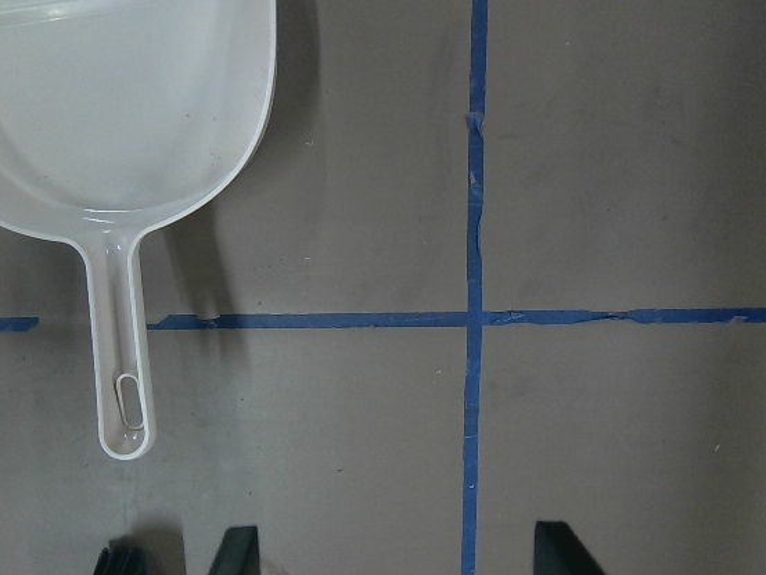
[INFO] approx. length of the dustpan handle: 129 mm
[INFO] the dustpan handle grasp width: 31 mm
